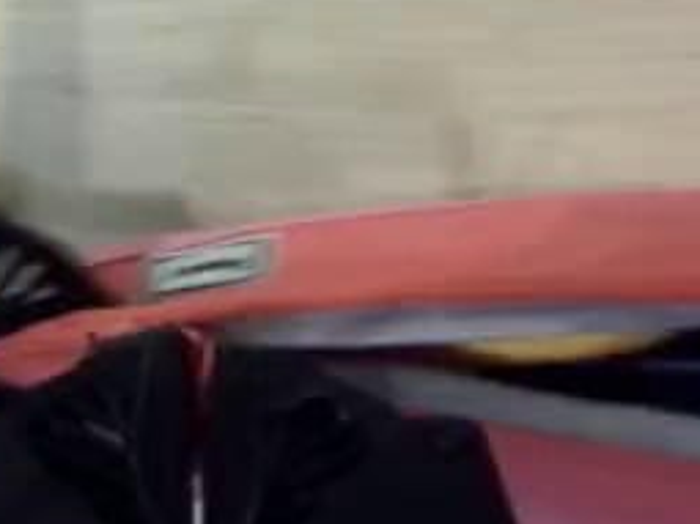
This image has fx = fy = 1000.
Could you check which is nearer to the camera, the surface at <157, 215> or the surface at <602, 234>? Format: JSON
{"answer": "surface at <602, 234>"}
Can you tell how far the surface at <371, 262> is from the camera? Answer in cm. Format: JSON
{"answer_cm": 22.9}
which one is more distant the bag at pixel <594, 256> or the surface at <89, 144>
Format: JSON
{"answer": "surface at <89, 144>"}
How far is the yellow pen at pixel <553, 349> from where the picture was taken? Answer in cm. Format: JSON
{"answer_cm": 23.4}
What's nearer the camera in this picture, the surface at <86, 187> or the surface at <113, 300>? Format: JSON
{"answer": "surface at <113, 300>"}
In this picture, how far from the camera is the surface at <572, 294>? Answer in cm. Format: JSON
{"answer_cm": 22.7}
What is the direct line distance between the bag at pixel <594, 256> and the yellow pen at pixel <553, 349>? Answer in cm. Format: JSON
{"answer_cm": 2.3}
